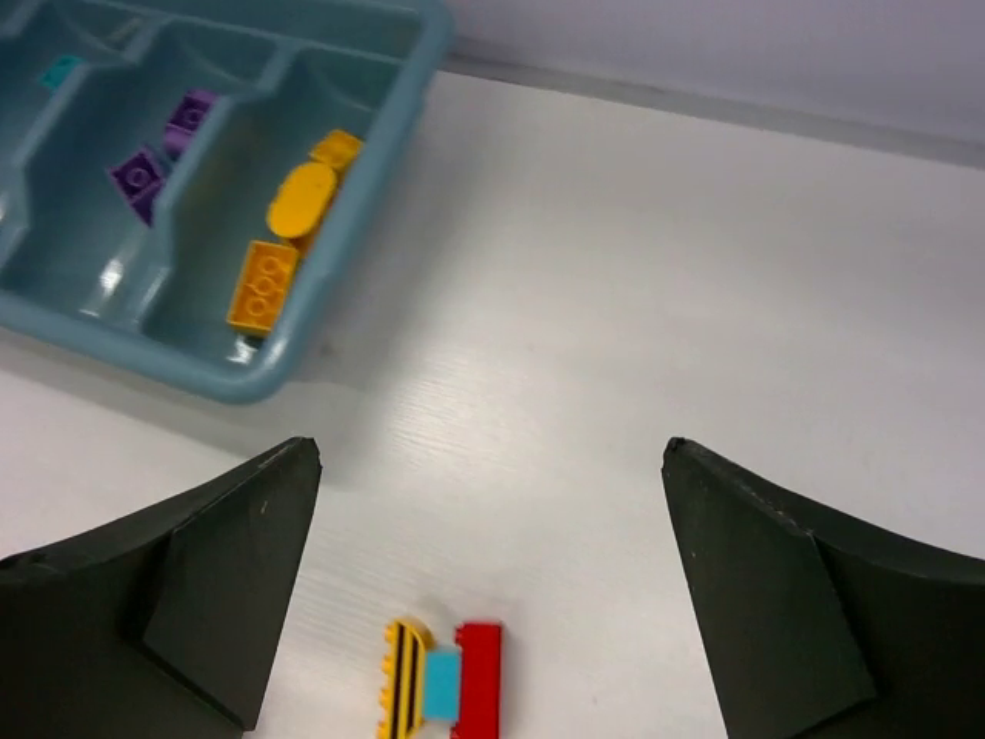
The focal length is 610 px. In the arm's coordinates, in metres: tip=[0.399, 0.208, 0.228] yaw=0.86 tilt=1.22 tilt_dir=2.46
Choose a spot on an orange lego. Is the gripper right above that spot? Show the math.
Orange lego: pixel (265, 277)
Spot straight below the gripper: (525, 537)
Error right in the picture ≈ -0.171 m
Error up in the picture ≈ 0.169 m
Picture right, in the arm's axes = (cos(yaw), sin(yaw)) = (cos(0.86), sin(0.86)) = (0.652, 0.758)
Picture up, in the arm's axes = (-sin(yaw), cos(yaw)) = (-0.758, 0.652)
Move = error right · picture right + error up · picture up = -0.171 · (0.652, 0.758) + 0.169 · (-0.758, 0.652) = (-0.240, -0.019) m
Goal = tip + move = (0.399, 0.208) + (-0.240, -0.019) = (0.159, 0.189) m
Distance to move = √((-0.240)² + (-0.019)²) = 0.241 m
Lined up (within 0.02 m)? 0.241 ≥ 0.02, so no
